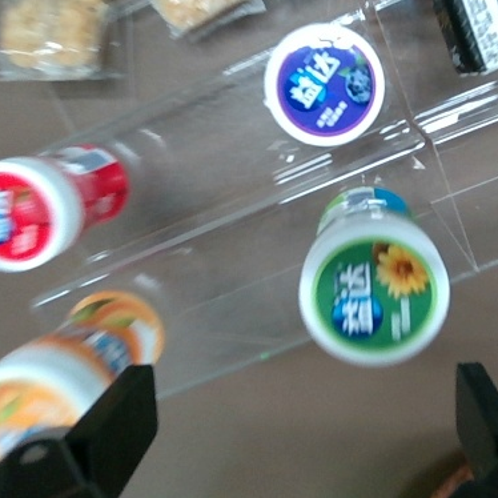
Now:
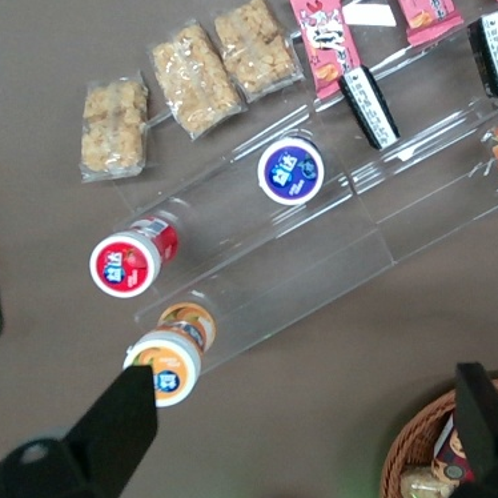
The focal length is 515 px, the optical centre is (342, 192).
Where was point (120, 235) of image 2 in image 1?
[14, 161]
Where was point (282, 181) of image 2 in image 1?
[308, 100]
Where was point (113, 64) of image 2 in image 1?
out of view
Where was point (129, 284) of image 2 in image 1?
[16, 249]
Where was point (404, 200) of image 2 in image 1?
[476, 174]
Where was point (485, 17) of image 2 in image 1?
out of view
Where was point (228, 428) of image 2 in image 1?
[183, 458]
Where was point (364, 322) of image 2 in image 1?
hidden
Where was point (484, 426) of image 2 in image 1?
on the gripper
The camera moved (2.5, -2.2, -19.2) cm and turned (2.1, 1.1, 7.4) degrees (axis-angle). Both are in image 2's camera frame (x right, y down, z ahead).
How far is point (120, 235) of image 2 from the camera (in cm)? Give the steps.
Same point in image 1: (14, 161)
Lens distortion: small
Corrected for the turn = (14, 161) rotated by (-2.1, -1.1, -7.4) degrees = (0, 223)
Shift in x = 0 - 120 = -120 px
Pixels from centre = 0 - 342 = -342 px
Depth = (focal length * move right - pixels from centre * move ahead) / shift = (515 * 2.5 - (-342) * (-19.2)) / (-120) = (1287.5 - 6566.4) / (-120) = -5278.9 / (-120) = 44.0 cm
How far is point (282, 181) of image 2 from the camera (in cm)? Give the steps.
Same point in image 1: (308, 100)
Lens distortion: small
Corrected for the turn = (308, 100) rotated by (-2.1, -1.1, -7.4) degrees = (288, 125)
Shift in y = 125 - 181 = -56 px
Pixels from centre = 125 - 192 = -67 px
Depth = (focal length * move down - pixels from centre * move ahead) / shift = (515 * (-2.2) - (-67) * (-19.2)) / (-56) = (-1133 - 1286.4) / (-56) = -2419.4 / (-56) = 43.2 cm
